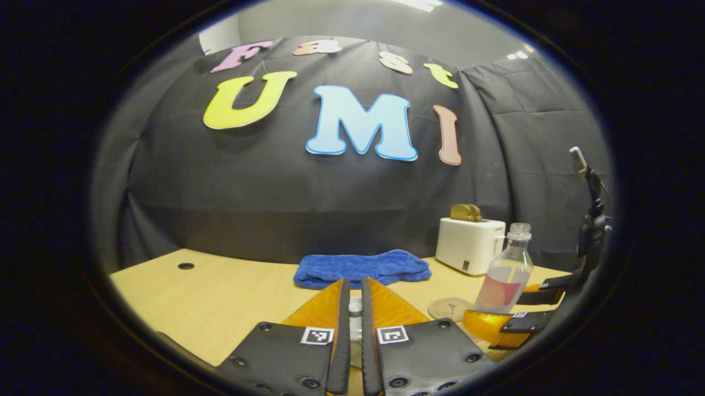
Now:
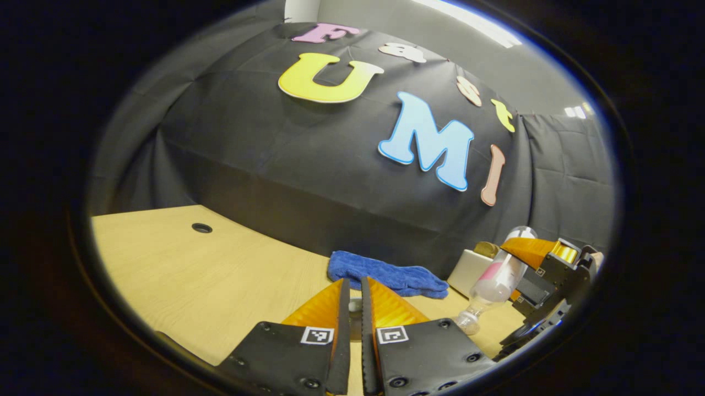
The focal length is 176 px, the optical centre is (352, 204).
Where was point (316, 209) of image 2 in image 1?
[272, 223]
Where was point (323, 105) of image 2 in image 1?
[245, 127]
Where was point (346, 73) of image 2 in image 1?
[261, 89]
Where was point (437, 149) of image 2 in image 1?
[370, 128]
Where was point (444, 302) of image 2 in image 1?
[430, 283]
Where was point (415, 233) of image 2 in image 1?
[377, 218]
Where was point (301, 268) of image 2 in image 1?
[271, 281]
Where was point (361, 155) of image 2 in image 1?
[293, 161]
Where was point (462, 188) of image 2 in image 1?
[412, 157]
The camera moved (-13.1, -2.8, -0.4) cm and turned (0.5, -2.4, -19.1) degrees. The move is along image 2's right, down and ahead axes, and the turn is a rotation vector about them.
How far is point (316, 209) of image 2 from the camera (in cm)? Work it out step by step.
Match in image 1: (272, 223)
Lens distortion: too large to triangulate
Depth ≈ 51.7 cm
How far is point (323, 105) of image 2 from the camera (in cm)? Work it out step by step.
Match in image 1: (245, 127)
Lens distortion: too large to triangulate
Depth ≈ 48.9 cm
